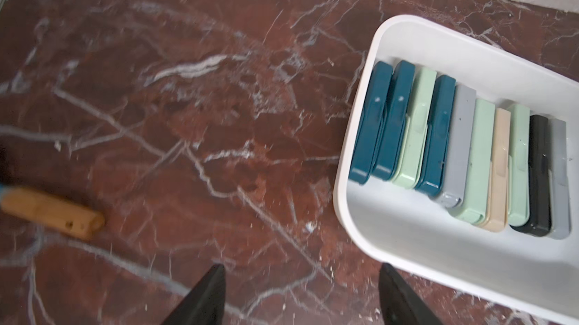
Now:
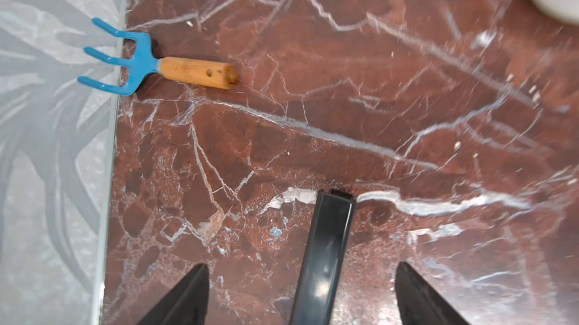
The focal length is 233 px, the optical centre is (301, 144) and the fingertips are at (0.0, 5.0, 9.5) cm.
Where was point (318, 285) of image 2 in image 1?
out of view
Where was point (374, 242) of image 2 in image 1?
out of view
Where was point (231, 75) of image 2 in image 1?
[97, 226]
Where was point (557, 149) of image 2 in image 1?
[338, 313]
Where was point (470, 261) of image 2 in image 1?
out of view
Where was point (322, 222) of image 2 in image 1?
out of view
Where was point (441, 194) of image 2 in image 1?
out of view
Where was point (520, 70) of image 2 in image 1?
[326, 253]
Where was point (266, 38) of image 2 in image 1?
[145, 186]
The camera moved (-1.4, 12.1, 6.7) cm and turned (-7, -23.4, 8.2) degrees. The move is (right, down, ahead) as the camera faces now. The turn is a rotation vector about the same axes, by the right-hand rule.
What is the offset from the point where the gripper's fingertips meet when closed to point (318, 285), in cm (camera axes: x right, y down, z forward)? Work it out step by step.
Same point in image 1: out of view, so can't triangulate
Estimated depth ≈ 15.4 cm
Right of the camera ≈ 1.1 cm
Down from the camera ≈ 8.7 cm
Offset = (right, down, depth) - fingertips = (1.1, 8.7, 15.4) - (0.0, 5.0, 9.5) = (1.1, 3.7, 5.9) cm
Between the fingers? no
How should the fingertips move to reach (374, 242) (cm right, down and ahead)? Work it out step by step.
Same point in image 1: out of view, so can't triangulate
Estimated depth ≈ 18.0 cm
Right of the camera ≈ 5.7 cm
Down from the camera ≈ 7.1 cm
Offset = (right, down, depth) - fingertips = (5.7, 7.1, 18.0) - (0.0, 5.0, 9.5) = (5.7, 2.1, 8.5) cm
Between the fingers? no
